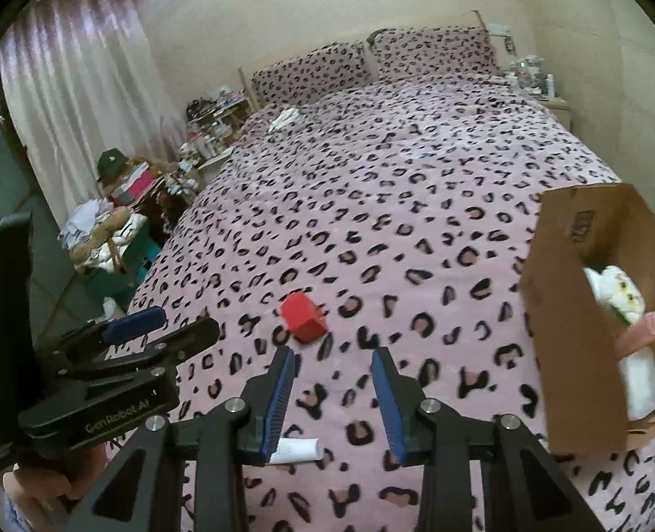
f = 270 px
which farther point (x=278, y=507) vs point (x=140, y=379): Point (x=278, y=507)
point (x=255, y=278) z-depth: 51 cm
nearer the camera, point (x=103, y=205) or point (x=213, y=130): Point (x=103, y=205)
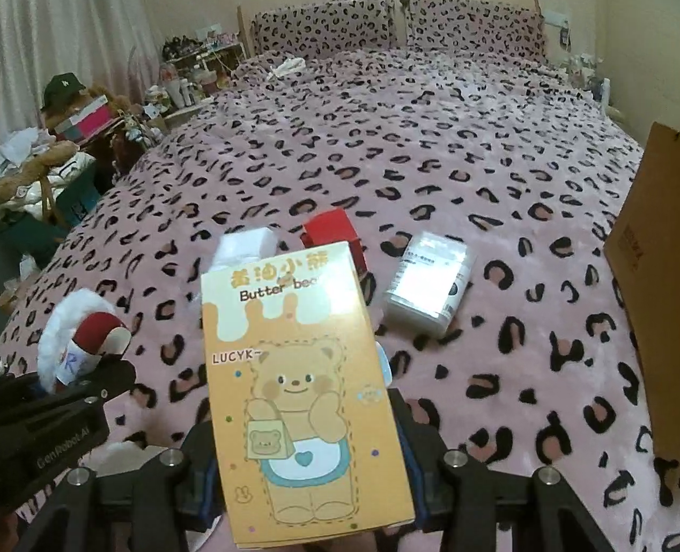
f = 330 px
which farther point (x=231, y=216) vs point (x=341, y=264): Point (x=231, y=216)
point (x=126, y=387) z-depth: 16 cm
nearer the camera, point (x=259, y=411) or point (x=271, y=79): Point (x=259, y=411)
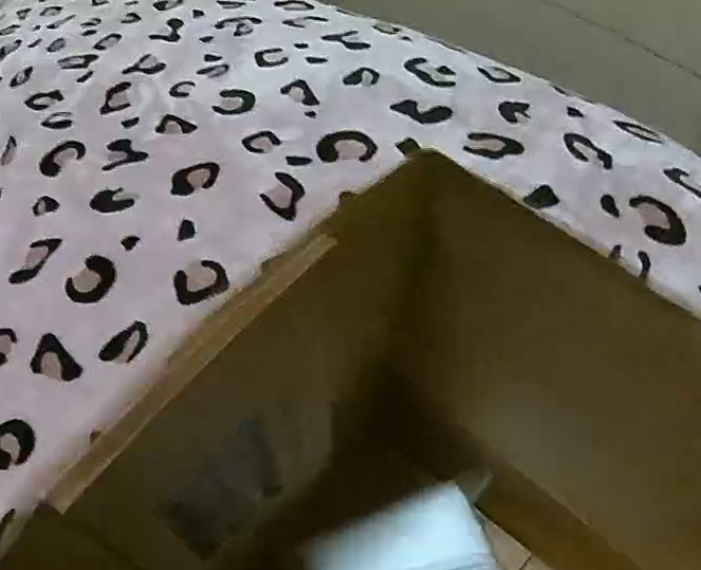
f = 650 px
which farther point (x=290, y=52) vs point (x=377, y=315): Point (x=290, y=52)
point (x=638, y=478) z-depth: 16 cm
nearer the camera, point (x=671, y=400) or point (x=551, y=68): Point (x=671, y=400)
